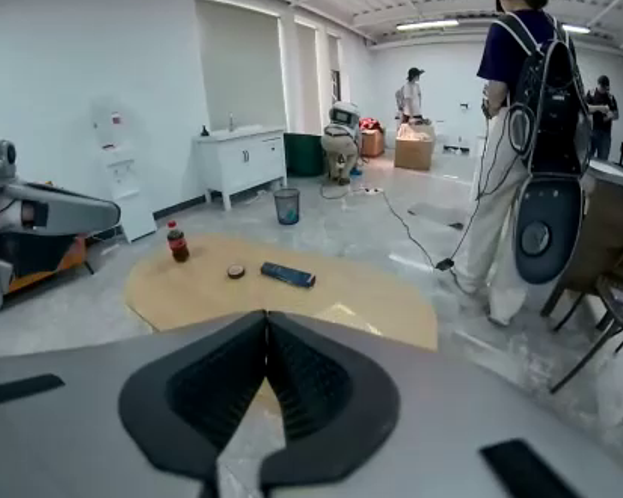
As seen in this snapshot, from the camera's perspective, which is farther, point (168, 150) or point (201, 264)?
point (168, 150)

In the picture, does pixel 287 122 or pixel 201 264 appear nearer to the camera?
pixel 201 264

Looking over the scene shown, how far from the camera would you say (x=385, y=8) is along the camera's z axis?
281.1 centimetres

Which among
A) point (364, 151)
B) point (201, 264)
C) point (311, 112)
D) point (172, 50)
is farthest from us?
point (364, 151)

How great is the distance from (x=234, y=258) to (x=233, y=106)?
253.8cm

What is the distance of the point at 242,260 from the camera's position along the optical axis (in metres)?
0.790

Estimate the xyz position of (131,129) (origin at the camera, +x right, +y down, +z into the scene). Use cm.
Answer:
(-169.5, -109.5, 154.3)

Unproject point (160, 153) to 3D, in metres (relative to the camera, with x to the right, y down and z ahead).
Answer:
(-1.541, -0.949, 1.868)

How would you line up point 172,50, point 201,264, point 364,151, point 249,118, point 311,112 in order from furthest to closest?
point 364,151
point 311,112
point 249,118
point 172,50
point 201,264

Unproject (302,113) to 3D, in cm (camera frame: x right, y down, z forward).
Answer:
(-9.2, -222.0, 334.8)

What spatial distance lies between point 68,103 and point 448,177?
4.548m

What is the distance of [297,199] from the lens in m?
1.919

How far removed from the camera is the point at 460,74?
3.692m

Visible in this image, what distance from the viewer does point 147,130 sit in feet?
5.460

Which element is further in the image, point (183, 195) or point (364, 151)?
point (364, 151)

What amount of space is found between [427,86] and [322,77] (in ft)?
8.521

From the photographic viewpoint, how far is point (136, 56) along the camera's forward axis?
1.255m

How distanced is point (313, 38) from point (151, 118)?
342.0 cm

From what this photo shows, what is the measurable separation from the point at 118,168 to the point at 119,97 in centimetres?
74.2

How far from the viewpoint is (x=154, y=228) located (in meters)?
1.851

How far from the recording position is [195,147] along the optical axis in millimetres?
2139

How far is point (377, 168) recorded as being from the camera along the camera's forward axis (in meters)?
3.500

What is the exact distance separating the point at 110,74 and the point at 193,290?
7.344ft
